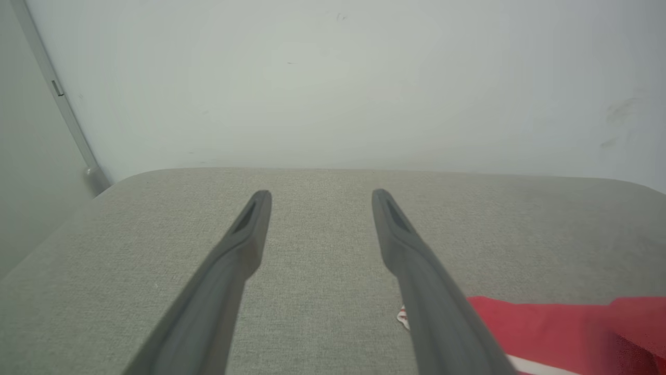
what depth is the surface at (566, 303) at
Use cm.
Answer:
Looks like 25.0cm.
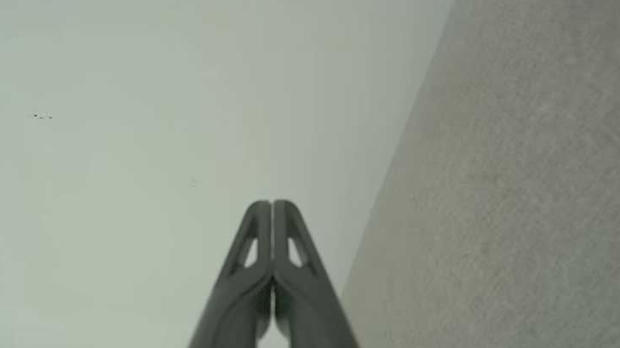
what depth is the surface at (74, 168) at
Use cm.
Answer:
Looks like 70.3cm.
